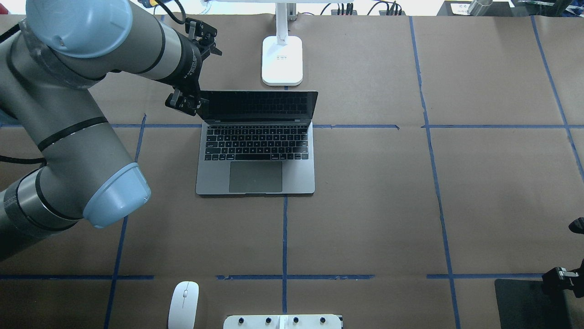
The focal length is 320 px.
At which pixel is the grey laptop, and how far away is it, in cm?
(251, 141), 86.7 cm
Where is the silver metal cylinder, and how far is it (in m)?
(477, 7), 1.074 m
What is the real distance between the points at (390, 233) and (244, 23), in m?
0.779
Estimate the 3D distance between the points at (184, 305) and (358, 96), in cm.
70.7
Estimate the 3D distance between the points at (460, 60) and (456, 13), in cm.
21.5
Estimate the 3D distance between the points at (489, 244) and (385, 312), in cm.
31.3
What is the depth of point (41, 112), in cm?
32.4
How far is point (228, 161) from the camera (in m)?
0.851
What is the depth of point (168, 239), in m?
0.787
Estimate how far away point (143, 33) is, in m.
0.338
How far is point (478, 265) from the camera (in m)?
0.770
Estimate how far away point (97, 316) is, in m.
0.718
